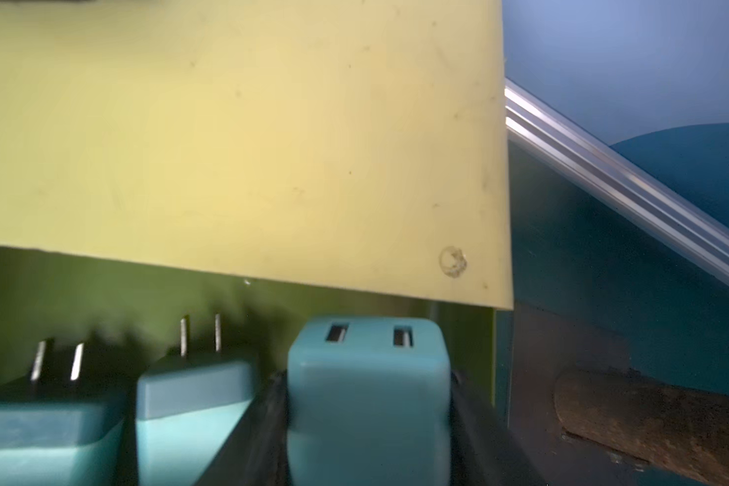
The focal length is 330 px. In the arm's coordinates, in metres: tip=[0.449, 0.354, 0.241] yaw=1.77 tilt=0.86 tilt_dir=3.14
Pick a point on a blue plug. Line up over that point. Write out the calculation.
Blue plug: at (369, 419)
Going straight down, the gripper lands at: (353, 405)
Gap right in the image ~ 0.001 m
Gap up in the image ~ -0.001 m
Image right, in the arm's axes = (cos(yaw), sin(yaw)) = (cos(1.77), sin(1.77)) = (-0.198, 0.980)
Image up, in the arm's axes = (-sin(yaw), cos(yaw)) = (-0.980, -0.198)
Move = gap right * image right + gap up * image up = 0.001 * (-0.198, 0.980) + (-0.001) * (-0.980, -0.198) = (0.001, 0.001) m
Goal = tip + move = (0.449, 0.354) + (0.001, 0.001) = (0.450, 0.355) m
Distance to move = sqrt(0.001**2 + 0.001**2) = 0.001 m
Lined up already (within 0.02 m)? 0.001 < 0.02, so yes
